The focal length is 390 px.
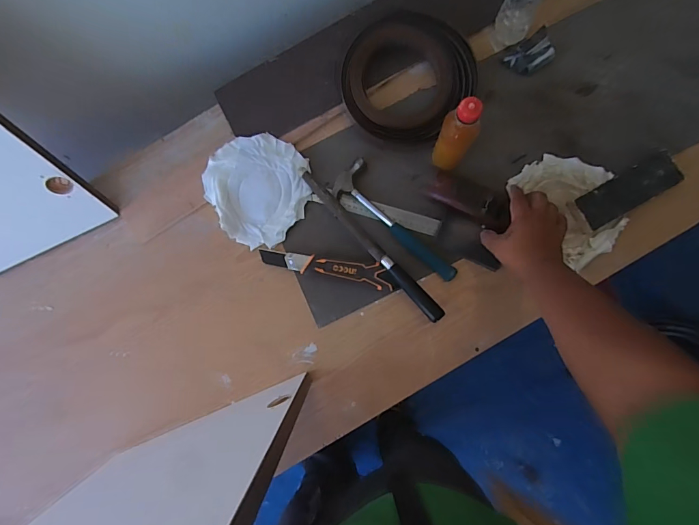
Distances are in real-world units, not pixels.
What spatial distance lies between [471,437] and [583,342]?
0.866 metres

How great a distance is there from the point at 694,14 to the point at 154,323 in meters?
1.057

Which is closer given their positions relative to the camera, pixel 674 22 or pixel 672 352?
pixel 672 352

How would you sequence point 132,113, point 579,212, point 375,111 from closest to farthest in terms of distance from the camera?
point 579,212, point 375,111, point 132,113

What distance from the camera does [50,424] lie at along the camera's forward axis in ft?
2.093

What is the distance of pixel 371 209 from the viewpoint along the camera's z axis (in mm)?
646

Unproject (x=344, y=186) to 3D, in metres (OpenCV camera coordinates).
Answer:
(-0.009, -0.125, 0.651)

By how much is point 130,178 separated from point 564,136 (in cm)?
75.2

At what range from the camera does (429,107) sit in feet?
2.166

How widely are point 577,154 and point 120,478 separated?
85.4 cm

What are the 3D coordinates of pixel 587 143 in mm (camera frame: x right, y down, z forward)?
(394, -196, 649)

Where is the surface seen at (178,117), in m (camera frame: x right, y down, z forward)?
(-0.349, -0.295, 0.801)

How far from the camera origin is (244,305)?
0.658 meters

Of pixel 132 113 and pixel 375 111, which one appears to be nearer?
pixel 375 111

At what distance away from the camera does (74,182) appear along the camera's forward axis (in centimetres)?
60.9

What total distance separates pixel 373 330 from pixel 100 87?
2.146 feet

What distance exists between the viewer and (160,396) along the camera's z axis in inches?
25.32

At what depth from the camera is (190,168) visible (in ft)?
2.236

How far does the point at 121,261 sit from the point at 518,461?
1165mm

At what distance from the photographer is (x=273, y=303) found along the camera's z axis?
0.653m

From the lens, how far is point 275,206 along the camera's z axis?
66.2 cm

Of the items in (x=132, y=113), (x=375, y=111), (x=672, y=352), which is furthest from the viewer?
(x=132, y=113)
